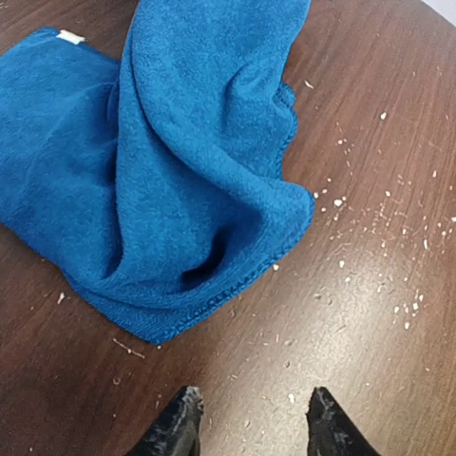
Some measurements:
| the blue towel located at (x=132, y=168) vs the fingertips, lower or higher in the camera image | higher |
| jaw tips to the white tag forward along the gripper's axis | 17.7 cm |
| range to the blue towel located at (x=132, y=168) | 13.5 cm |
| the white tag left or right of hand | left |
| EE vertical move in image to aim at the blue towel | up |
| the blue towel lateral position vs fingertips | left by 5.4 cm |
